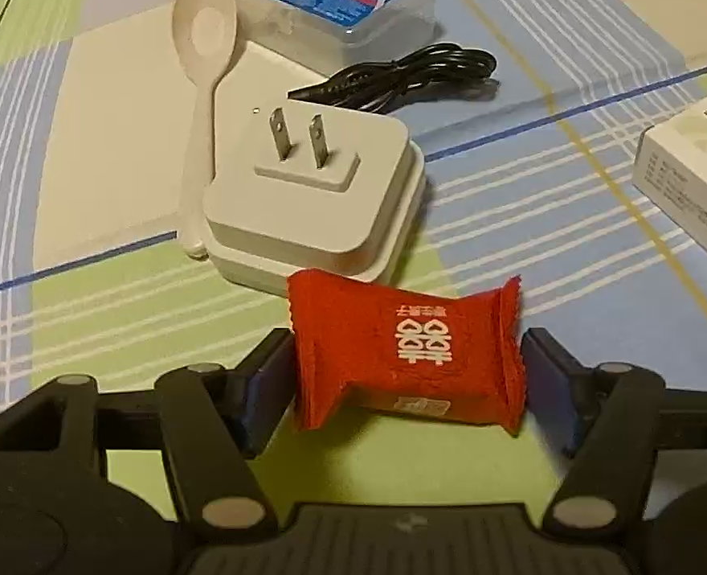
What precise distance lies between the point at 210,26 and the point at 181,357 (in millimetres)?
170

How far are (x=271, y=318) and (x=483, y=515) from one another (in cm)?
13.1

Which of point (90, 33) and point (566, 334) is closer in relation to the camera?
point (566, 334)

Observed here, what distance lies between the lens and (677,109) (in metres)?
0.213

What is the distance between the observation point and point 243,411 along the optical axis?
0.108 meters

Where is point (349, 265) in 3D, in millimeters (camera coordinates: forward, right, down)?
(172, -1, -6)

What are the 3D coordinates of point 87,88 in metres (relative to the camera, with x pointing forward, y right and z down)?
(0.271, -0.137, -0.095)

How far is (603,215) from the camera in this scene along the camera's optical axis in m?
0.191

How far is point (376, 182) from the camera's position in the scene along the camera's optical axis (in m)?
0.178

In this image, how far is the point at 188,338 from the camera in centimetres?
18.8

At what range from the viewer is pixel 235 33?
0.263m

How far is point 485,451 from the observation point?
0.509 ft

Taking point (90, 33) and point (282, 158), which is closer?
point (282, 158)

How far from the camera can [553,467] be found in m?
0.149

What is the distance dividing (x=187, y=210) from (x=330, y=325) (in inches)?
3.74

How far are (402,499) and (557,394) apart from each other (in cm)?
5.7

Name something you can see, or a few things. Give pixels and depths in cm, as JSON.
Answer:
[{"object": "white square plug adapter", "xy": [311, 197], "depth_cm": 17.7}, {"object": "cream plastic spoon", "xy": [202, 84], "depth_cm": 25.7}, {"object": "red foil candy packet", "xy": [407, 354], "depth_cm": 14.5}]

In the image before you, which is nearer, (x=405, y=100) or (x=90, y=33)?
(x=405, y=100)
